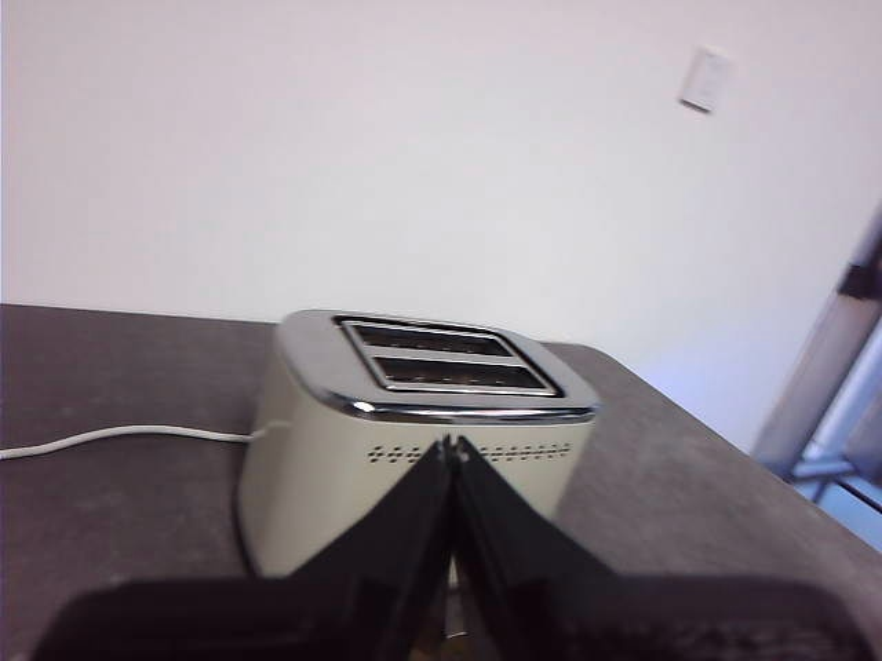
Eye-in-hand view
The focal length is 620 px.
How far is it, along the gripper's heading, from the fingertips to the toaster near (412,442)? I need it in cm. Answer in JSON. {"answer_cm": 23.5}
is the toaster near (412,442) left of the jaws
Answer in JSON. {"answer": true}
